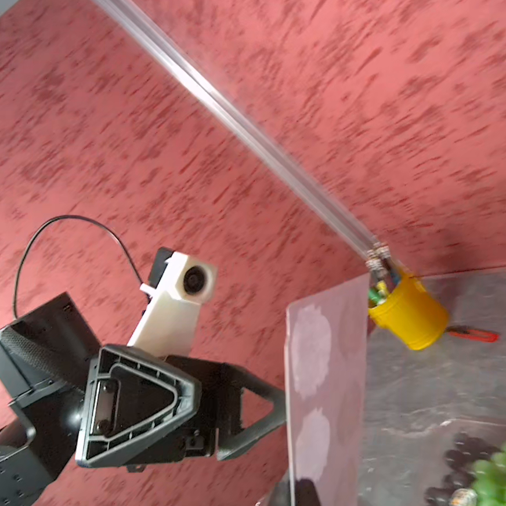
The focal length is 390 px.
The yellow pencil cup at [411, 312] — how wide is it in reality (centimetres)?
11.7
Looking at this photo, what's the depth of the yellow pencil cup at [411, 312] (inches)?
26.2
